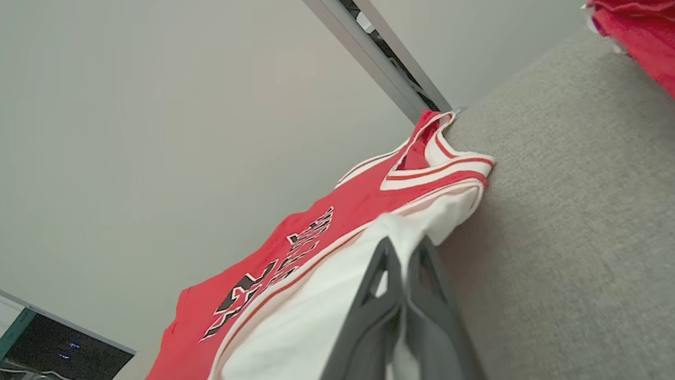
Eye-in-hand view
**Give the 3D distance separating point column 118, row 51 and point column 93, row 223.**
Looks like 0.390 meters.

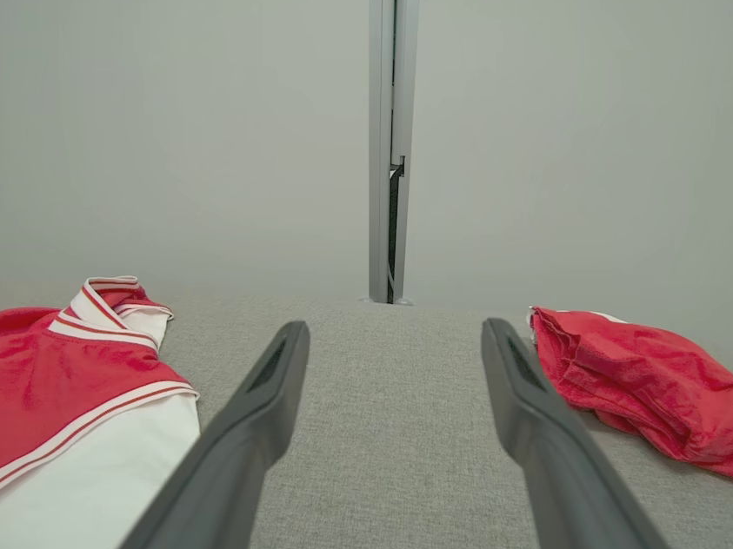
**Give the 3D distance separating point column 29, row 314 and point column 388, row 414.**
Looks like 0.337 meters.

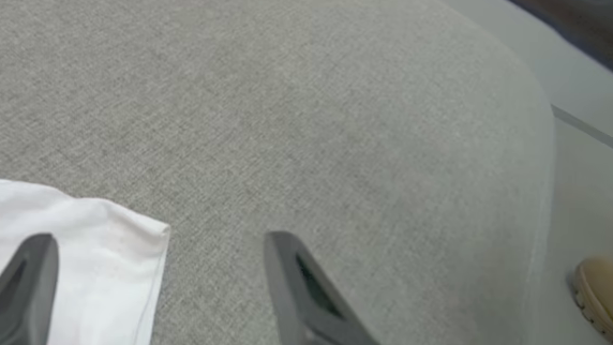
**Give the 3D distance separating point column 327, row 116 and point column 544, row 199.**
Looks like 0.137 meters.

